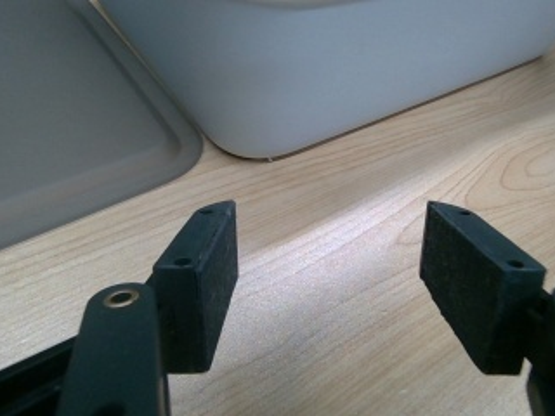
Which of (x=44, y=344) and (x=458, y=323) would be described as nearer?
(x=458, y=323)

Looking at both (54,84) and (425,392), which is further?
(54,84)

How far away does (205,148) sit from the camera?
7.36 inches

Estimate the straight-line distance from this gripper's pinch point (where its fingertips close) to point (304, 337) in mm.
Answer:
41

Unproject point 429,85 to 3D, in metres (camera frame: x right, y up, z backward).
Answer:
(0.088, 0.071, -0.214)

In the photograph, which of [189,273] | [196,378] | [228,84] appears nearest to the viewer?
[189,273]

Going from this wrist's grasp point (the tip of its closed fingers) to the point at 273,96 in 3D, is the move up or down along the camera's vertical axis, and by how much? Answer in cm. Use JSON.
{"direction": "up", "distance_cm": 5.3}

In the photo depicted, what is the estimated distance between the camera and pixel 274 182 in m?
0.176

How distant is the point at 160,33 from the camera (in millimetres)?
173

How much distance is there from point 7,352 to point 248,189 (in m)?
0.103

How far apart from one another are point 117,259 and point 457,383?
5.05 inches

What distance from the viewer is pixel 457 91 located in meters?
0.245

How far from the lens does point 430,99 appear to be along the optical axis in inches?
9.26

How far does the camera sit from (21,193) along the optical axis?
158 millimetres

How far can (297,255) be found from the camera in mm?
151

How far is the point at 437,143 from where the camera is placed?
0.679 ft

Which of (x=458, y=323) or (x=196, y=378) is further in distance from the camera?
(x=196, y=378)

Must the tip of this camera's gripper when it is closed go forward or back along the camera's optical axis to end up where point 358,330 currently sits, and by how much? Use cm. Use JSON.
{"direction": "forward", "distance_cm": 2.0}

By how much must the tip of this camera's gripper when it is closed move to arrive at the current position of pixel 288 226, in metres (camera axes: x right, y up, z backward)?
(-0.010, 0.000, -0.048)

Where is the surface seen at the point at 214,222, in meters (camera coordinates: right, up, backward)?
(-0.014, -0.003, -0.087)

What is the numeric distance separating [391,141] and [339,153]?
0.034m

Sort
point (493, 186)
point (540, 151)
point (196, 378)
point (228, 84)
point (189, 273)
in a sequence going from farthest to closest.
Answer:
point (540, 151) > point (493, 186) > point (228, 84) > point (196, 378) > point (189, 273)

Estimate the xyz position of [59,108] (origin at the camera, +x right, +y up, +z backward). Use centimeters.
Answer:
(-10.8, 5.0, -19.2)

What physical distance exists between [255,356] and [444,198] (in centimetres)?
11.7

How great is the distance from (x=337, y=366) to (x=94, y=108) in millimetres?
168

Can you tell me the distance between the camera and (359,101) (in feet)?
0.615

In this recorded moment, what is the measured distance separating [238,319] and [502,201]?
0.462 feet
